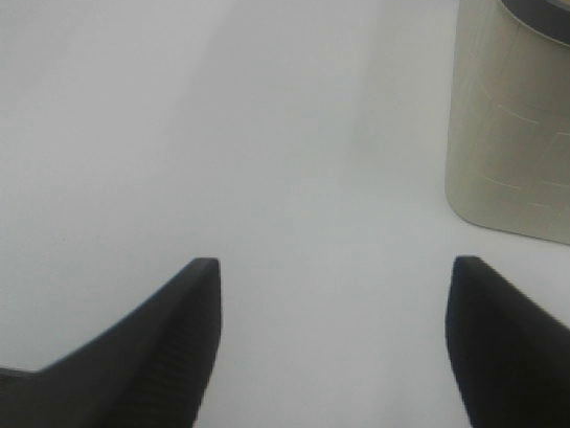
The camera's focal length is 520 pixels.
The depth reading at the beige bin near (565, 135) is 30.3 cm.
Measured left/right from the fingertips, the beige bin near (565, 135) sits 13.6 cm right.
